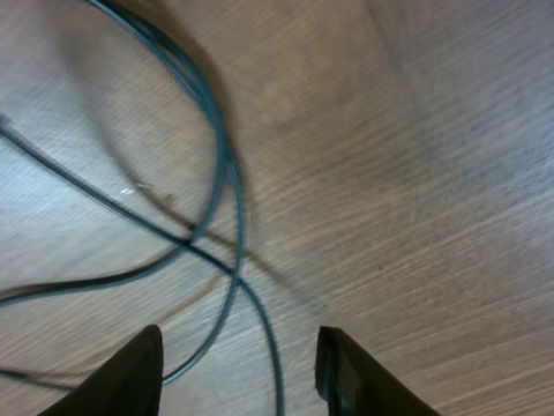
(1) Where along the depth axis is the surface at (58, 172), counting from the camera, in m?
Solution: ~0.144 m.
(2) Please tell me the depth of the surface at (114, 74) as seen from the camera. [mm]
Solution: ~129 mm.
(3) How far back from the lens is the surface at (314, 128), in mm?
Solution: ~140 mm.
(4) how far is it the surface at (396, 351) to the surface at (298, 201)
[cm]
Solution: ~9.5 cm.
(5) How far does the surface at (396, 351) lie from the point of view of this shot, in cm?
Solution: ~18.8 cm.
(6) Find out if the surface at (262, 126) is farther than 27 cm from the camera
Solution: No.
